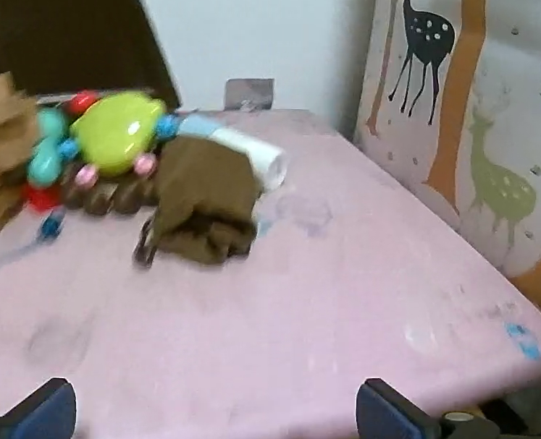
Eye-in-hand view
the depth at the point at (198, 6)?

Estimated at 20.1in.

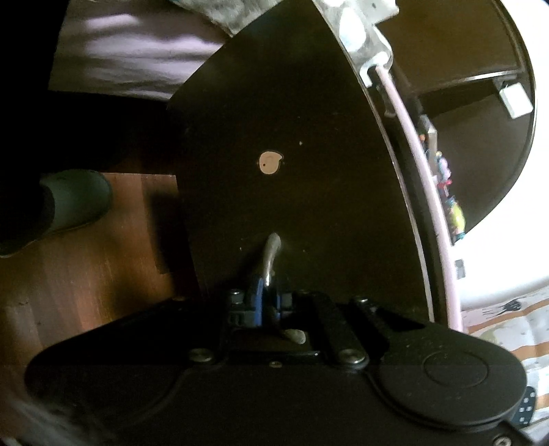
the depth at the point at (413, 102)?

Estimated at 18.3in.

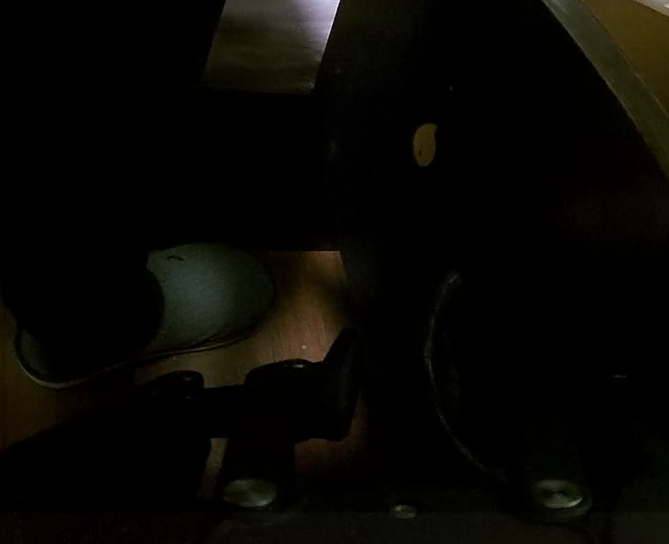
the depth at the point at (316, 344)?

Estimated at 21.2in.

